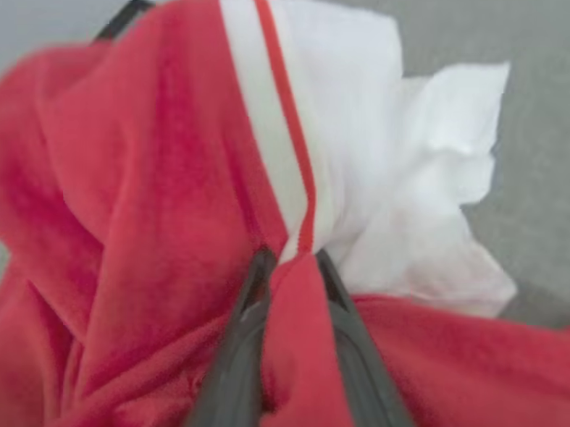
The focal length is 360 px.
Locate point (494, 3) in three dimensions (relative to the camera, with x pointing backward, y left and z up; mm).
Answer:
(-214, -133, 134)

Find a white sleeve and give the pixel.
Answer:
(411,157)

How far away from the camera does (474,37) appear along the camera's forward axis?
203 mm

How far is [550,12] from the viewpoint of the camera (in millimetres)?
211

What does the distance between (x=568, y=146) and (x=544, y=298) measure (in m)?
0.084

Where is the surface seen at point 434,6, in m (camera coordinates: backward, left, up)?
(-0.214, -0.093, 0.130)

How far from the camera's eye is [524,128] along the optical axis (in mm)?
178

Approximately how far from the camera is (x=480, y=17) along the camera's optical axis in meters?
0.210

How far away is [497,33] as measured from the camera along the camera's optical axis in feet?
0.671

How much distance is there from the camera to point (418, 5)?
215 mm

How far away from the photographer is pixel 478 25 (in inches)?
8.16

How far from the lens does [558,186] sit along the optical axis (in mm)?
166
